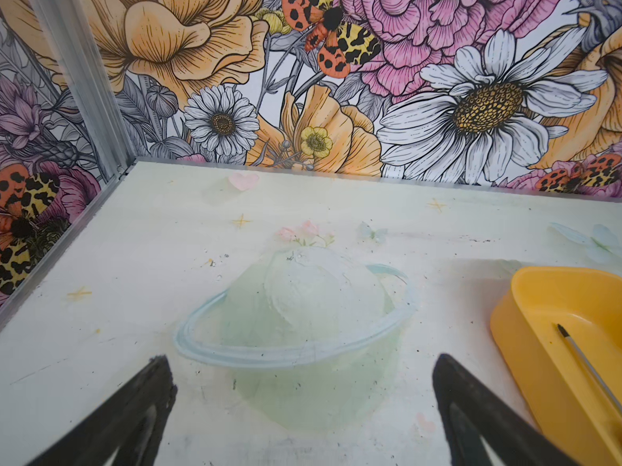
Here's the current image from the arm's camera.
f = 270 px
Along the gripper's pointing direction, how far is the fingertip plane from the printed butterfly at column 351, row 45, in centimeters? 40.3 centimeters along the approach axis.
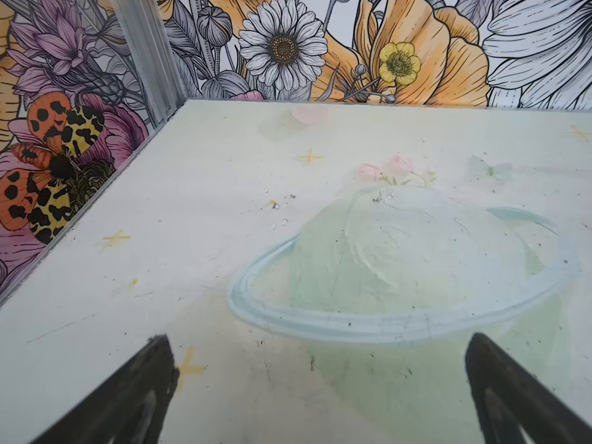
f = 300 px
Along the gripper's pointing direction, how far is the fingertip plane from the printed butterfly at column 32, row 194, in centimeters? 20.6 centimeters along the approach axis.
